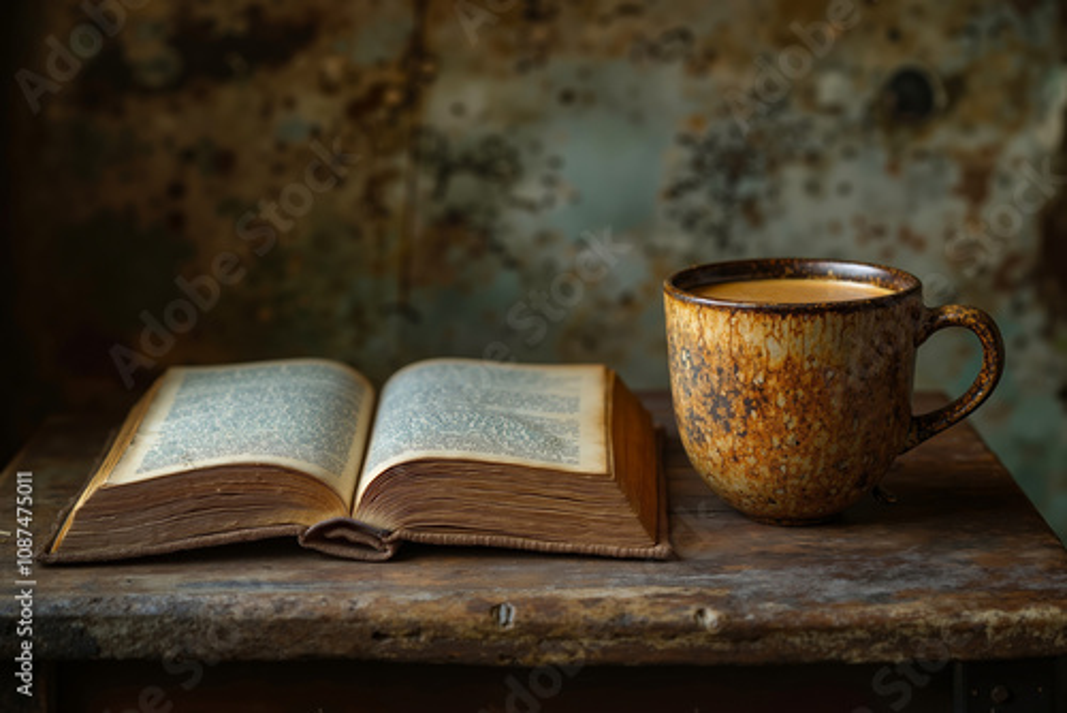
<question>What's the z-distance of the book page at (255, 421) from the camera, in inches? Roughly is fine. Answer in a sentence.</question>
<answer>The book page at (255, 421) lies at roughly 29in from the camera.</answer>
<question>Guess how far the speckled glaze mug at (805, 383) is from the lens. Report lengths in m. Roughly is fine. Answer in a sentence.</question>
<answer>The distance between the lens and the speckled glaze mug at (805, 383) is 0.67m.</answer>
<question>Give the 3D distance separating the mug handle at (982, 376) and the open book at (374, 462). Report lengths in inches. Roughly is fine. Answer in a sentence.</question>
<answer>Between the mug handle at (982, 376) and the open book at (374, 462), the distance is 9in.</answer>
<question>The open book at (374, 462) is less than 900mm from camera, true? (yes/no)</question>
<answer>yes</answer>
